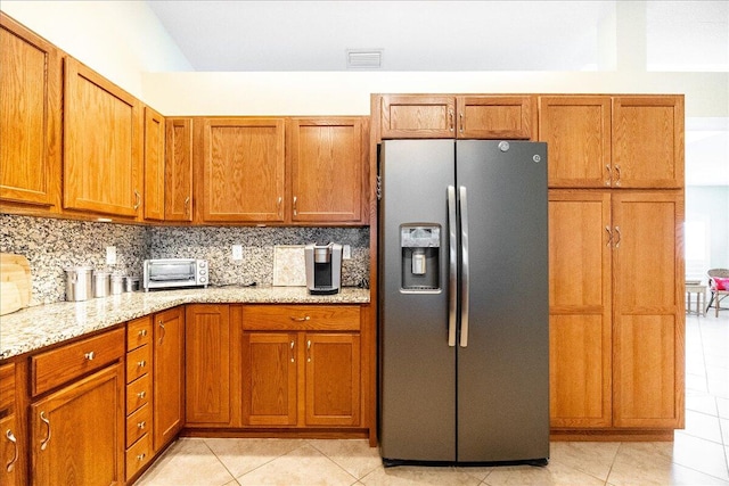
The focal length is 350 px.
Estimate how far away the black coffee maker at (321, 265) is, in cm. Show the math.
Edge pixels: (323, 244), (323, 294)
True size ~ 33.3 cm
Size in pixels = 294 - 244 = 50 px
Distance = focal length * true size / size in pixels = 350 * 33.3 / 50 = 233.1 cm
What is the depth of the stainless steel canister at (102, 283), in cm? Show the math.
Edge pixels: (101, 271), (101, 297)
True size ~ 16.2 cm
Size in pixels = 297 - 271 = 26 px
Distance = focal length * true size / size in pixels = 350 * 16.2 / 26 = 218.1 cm
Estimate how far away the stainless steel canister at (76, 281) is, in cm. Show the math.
Edge pixels: (78, 266), (78, 301)
True size ~ 20.0 cm
Size in pixels = 301 - 266 = 35 px
Distance = focal length * true size / size in pixels = 350 * 20.0 / 35 = 200.0 cm
